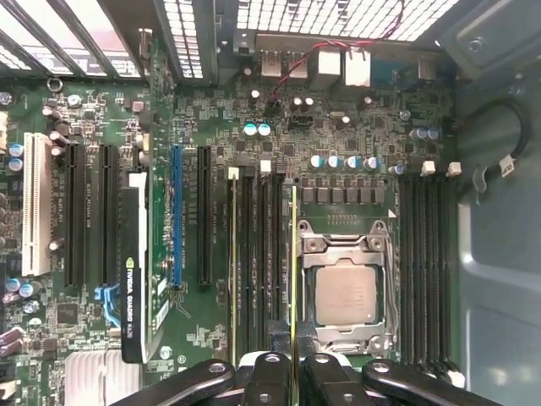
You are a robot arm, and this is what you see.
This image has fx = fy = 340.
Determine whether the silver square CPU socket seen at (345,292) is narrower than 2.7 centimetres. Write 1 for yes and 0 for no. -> 0
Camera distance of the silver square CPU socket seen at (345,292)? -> About 9.0 inches.
